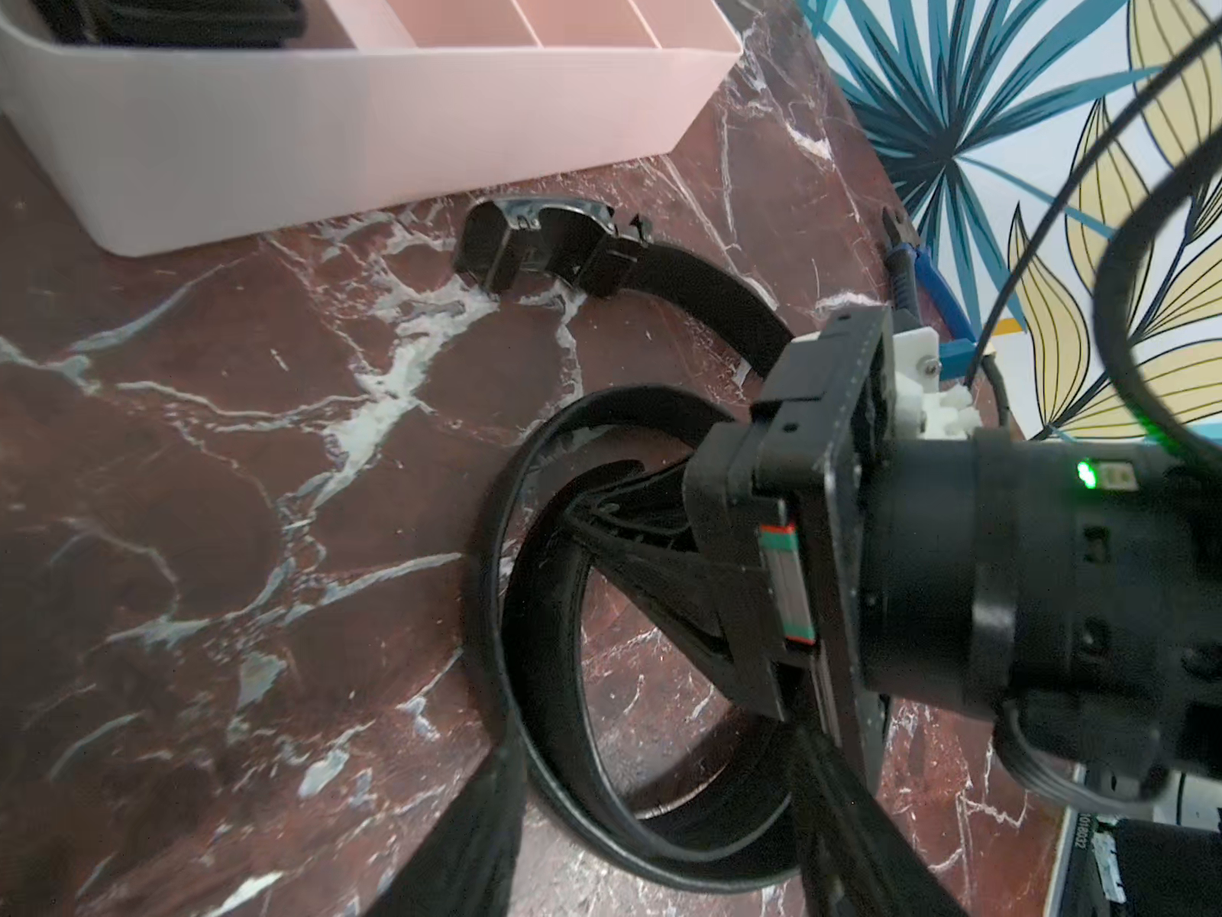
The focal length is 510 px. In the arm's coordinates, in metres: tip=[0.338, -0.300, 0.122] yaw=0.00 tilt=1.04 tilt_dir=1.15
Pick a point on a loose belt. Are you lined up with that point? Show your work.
Loose belt: pixel (536, 635)
Where the gripper would land, going straight down: (482, 731)
Gap right in the image ≈ 0.008 m
Gap up in the image ≈ 0.027 m
Image right, in the arm's axes = (cos(yaw), sin(yaw)) = (cos(0.00), sin(0.00)) = (1.000, 0.000)
Image up, in the arm's axes = (-sin(yaw), cos(yaw)) = (0.000, 1.000)
Move = gap right × image right + gap up × image up = 0.008 × (1.000, 0.000) + 0.027 × (0.000, 1.000) = (0.008, 0.027) m
Goal = tip + move = (0.338, -0.300) + (0.008, 0.027) = (0.346, -0.273) m
Length of the move = √(0.008² + 0.027²) = 0.028 m
Lined up (within 0.02 m)? 0.028 ≥ 0.02, so no
